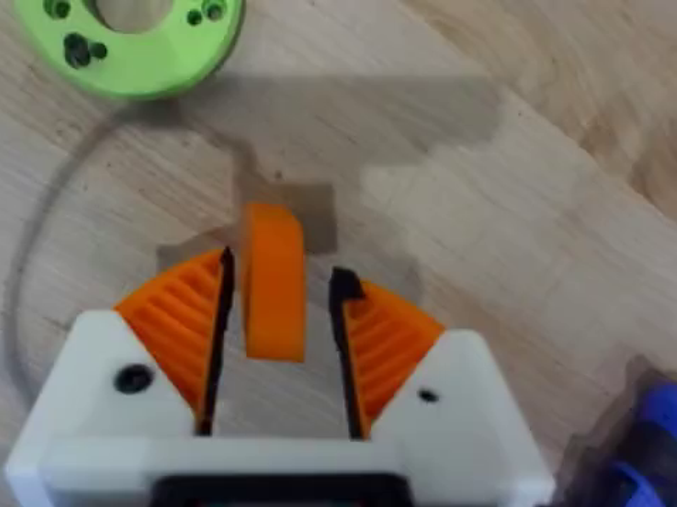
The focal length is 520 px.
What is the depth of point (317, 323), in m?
0.261
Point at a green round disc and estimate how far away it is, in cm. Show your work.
Position in the image: (129, 65)
Endpoints: (38, 49), (231, 49)
Size in the image = 231 − 38 = 193 px
Physical size ≈ 7.5 cm
Distance from the camera = focal length × physical size ÷ size in the image = 520 × 7.5 ÷ 193 = 20.2 cm
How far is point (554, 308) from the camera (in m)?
0.273
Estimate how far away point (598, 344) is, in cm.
28.1
